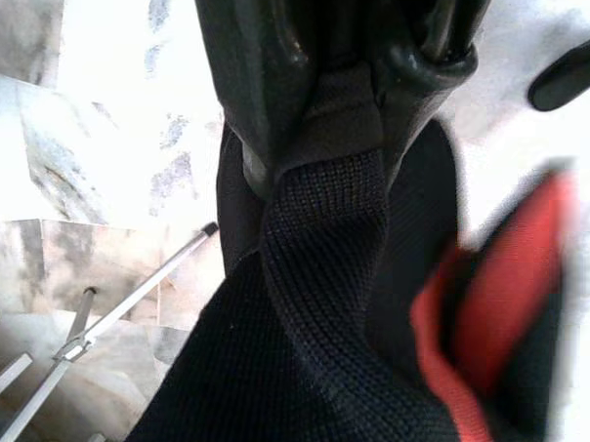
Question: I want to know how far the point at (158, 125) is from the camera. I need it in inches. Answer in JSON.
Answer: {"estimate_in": 32.7}

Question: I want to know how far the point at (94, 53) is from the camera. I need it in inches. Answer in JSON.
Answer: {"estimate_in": 31.2}

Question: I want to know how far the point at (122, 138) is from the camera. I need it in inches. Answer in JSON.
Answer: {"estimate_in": 33.9}

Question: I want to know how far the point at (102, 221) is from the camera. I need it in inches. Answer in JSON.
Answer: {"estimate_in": 38.4}

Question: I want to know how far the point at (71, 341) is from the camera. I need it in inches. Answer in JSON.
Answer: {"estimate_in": 29.4}

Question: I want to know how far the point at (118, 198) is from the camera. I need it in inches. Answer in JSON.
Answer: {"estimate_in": 36.7}

